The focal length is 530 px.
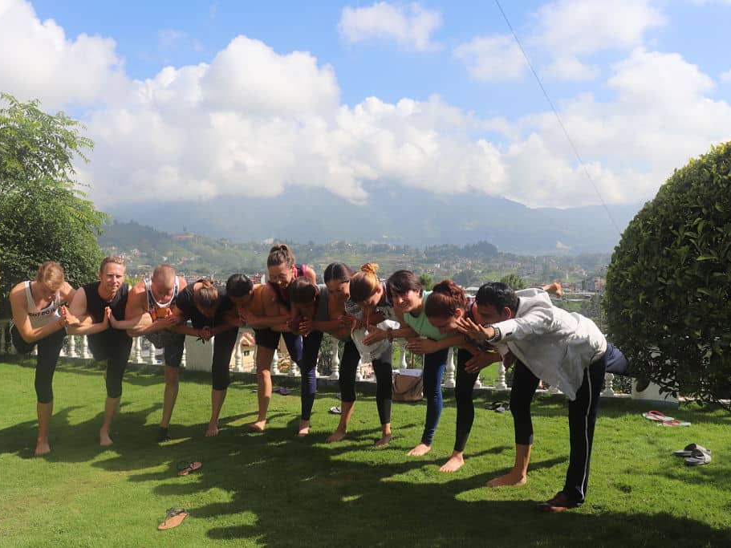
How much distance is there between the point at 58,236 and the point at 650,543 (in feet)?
41.2

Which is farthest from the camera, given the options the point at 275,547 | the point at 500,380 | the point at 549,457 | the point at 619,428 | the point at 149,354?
the point at 149,354

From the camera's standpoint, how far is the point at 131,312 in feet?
18.4

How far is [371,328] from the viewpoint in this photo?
515 centimetres

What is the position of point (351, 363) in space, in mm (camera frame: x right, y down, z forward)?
(-144, 946, 5601)

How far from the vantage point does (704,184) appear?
3.50 m

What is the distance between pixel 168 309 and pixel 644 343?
178 inches

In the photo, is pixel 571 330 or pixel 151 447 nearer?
pixel 571 330

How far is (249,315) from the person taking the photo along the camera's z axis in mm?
5808

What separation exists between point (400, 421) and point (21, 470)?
390cm

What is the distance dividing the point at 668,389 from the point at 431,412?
2.16 m

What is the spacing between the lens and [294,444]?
5.59 m

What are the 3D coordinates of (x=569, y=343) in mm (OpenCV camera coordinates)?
(1476, 507, 3865)

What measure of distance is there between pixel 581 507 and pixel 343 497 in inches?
72.9

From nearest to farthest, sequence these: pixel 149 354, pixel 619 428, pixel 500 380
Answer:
pixel 619 428, pixel 500 380, pixel 149 354

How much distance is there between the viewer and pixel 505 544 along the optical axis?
354 cm

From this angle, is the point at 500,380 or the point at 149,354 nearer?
the point at 500,380

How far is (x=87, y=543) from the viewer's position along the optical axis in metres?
3.59

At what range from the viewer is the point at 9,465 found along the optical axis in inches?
199

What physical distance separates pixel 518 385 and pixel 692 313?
1.39m

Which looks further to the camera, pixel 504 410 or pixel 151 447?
pixel 504 410

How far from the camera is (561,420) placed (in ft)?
21.5

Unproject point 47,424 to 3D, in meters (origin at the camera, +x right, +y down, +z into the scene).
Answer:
(-3.32, 1.58, 5.56)
